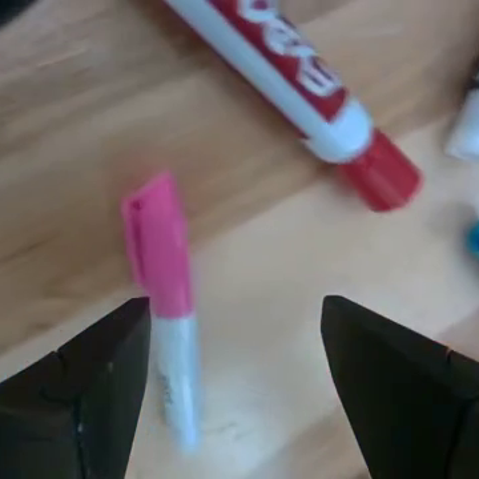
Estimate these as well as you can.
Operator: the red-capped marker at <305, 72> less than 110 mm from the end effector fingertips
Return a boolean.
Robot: True
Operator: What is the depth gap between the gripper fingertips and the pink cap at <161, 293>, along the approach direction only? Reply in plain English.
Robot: Measured along the approach axis, the fingertips are short of the pink cap at <161, 293> by 1.4 cm.
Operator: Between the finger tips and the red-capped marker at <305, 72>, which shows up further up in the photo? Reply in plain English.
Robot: In the photo, the red-capped marker at <305, 72> appears further up.
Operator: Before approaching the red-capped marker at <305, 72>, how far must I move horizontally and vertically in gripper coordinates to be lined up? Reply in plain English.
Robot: To line the gripper up with the red-capped marker at <305, 72> in its own frame, it should move 1.5 cm right and 5.9 cm up.
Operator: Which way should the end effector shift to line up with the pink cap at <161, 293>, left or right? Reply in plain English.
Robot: The pink cap at <161, 293> is positioned to the gripper's left.
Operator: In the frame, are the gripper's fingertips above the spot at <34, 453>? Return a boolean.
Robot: True.
